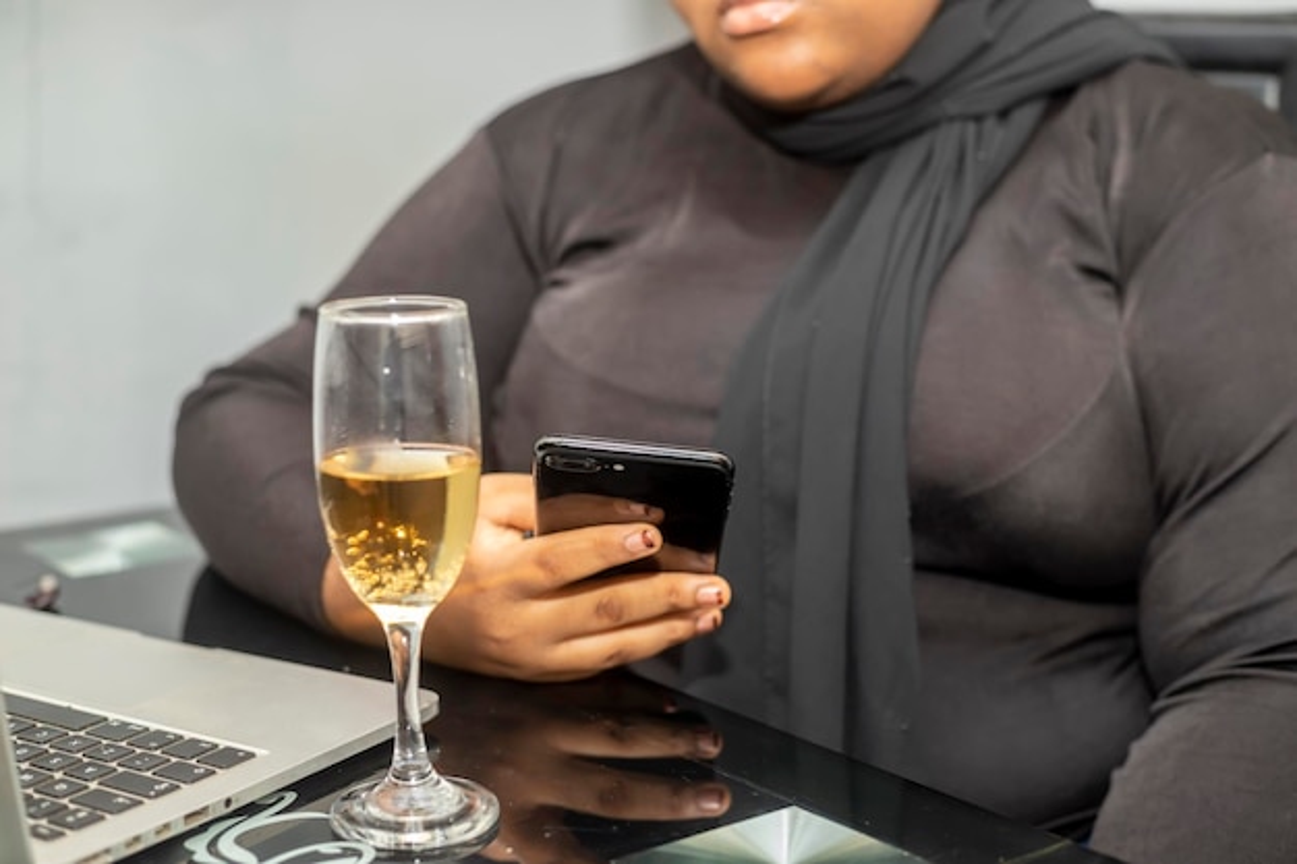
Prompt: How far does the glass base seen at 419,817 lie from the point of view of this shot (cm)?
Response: Approximately 90.6 cm

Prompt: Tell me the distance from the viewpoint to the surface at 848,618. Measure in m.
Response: Approximately 1.235 m

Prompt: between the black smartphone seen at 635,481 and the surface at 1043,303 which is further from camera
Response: The surface at 1043,303

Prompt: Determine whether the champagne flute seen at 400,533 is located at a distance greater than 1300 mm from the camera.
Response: Nope

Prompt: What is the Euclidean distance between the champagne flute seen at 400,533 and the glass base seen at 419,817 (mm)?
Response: Approximately 102 mm

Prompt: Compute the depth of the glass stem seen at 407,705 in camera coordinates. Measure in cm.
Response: Approximately 92.6 cm

